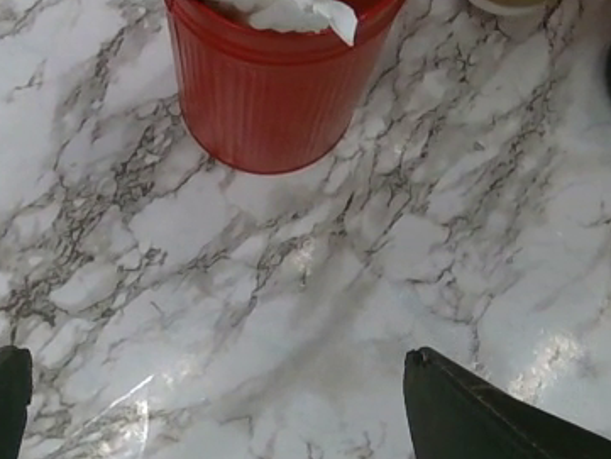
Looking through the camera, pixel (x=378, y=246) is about 39.0cm away.
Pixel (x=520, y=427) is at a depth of 9.8cm.
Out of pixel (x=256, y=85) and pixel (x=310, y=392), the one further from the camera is pixel (x=310, y=392).
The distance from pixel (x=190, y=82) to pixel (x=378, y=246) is 14.5cm.
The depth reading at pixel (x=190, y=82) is 31.8cm.
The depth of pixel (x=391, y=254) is 39.0cm.
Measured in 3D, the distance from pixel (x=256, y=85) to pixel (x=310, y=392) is 17.3cm.
